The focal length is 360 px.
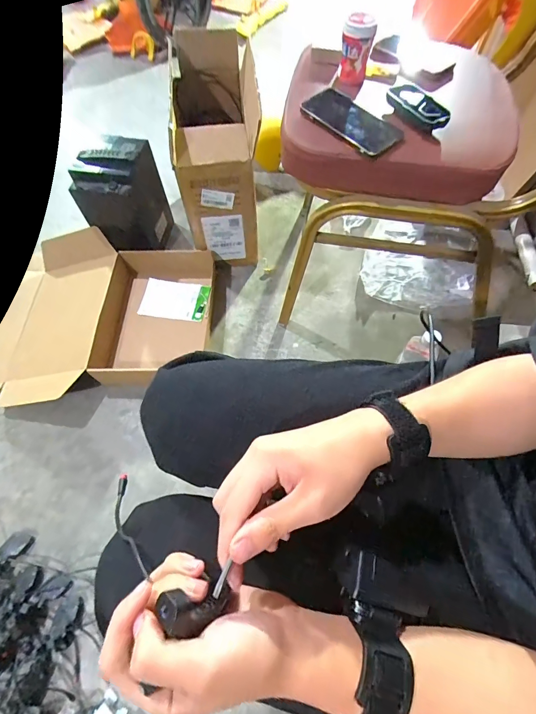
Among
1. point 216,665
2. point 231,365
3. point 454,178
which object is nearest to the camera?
point 216,665

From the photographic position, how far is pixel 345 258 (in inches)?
40.84

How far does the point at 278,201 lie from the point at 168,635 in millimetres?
1238

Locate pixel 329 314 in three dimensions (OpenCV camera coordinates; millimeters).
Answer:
(169, -118, 994)

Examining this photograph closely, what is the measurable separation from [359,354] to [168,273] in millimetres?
596

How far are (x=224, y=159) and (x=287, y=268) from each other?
35.7cm

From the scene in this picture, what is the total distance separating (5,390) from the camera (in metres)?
0.854

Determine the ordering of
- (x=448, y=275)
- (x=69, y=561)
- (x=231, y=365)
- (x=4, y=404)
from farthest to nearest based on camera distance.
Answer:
(x=448, y=275), (x=4, y=404), (x=69, y=561), (x=231, y=365)

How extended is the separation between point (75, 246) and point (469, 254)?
963mm

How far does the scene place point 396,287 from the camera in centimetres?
102.7

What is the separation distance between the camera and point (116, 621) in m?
0.201

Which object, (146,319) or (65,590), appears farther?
(146,319)

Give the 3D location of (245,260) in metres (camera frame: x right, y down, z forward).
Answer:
(-0.066, -0.287, 1.064)

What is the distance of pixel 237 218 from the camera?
2.978 ft

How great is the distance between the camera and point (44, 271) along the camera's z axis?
1.030 m

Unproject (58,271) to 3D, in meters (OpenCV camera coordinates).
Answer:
(-0.597, -0.244, 1.022)

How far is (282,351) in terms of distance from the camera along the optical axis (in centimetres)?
96.5

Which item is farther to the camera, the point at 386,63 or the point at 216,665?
the point at 386,63

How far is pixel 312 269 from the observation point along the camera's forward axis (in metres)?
1.069

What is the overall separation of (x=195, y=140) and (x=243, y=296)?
0.404 m

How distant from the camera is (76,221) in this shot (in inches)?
42.77

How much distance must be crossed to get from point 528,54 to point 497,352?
720 mm
